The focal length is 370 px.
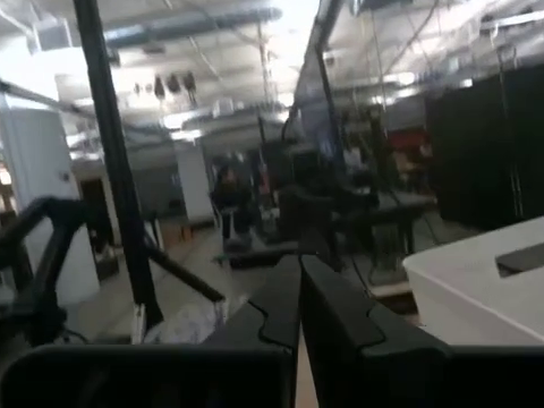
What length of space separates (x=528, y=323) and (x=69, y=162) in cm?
463.9

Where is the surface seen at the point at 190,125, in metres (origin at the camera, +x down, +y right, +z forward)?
(-1.025, -1.059, 4.778)

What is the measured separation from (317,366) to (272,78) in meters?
4.939

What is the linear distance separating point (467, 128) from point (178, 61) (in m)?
3.626

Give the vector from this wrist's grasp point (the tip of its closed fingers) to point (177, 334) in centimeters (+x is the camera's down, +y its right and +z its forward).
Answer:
(20.1, -16.8, 50.4)

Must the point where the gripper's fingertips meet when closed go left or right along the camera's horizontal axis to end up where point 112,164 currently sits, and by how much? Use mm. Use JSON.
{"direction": "left", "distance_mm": 320}

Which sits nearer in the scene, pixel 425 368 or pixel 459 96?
pixel 425 368

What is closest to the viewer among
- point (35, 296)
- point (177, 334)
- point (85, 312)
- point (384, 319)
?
point (384, 319)

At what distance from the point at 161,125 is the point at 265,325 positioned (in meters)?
5.020

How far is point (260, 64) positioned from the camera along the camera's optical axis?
15.505ft

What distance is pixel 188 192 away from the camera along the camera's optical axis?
4.813 meters

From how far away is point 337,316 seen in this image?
69 mm

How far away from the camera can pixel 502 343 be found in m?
0.249

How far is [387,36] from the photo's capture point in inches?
179.65

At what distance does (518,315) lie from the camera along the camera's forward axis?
40.5 cm

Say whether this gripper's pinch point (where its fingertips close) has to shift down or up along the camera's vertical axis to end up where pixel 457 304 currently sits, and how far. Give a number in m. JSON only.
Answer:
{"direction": "down", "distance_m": 0.059}

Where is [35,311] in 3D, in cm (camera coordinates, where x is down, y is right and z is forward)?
(22.5, -49.7, 75.2)

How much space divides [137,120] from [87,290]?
219.6 cm

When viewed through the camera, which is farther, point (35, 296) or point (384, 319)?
point (35, 296)

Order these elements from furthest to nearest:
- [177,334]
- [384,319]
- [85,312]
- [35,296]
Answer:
[85,312]
[35,296]
[177,334]
[384,319]

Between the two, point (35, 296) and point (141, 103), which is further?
point (141, 103)

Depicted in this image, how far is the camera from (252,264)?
1305 millimetres

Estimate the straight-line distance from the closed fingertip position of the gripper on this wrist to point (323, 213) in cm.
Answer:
37.3

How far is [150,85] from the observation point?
15.487ft

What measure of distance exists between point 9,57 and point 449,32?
194.87 inches

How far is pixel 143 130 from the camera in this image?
4752 mm

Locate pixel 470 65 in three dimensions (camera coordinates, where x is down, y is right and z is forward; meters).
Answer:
(-1.665, 2.381, 4.452)
